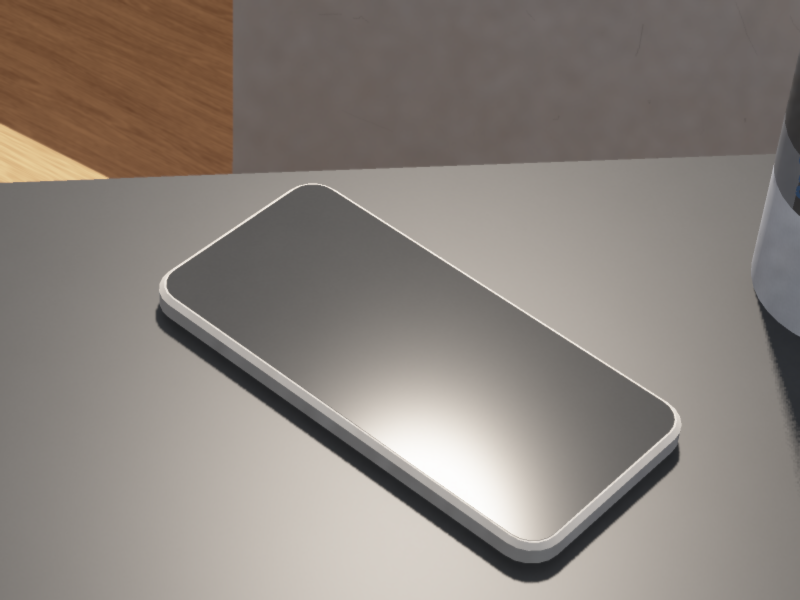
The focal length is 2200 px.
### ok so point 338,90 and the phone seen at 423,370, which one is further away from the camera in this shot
point 338,90

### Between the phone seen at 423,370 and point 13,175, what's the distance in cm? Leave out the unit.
63.2

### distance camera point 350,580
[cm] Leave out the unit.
55.9

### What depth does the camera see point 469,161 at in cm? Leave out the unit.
151.4

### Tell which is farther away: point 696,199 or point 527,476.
point 696,199

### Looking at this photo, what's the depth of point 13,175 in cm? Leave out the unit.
119.0

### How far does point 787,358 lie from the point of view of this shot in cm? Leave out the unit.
62.5

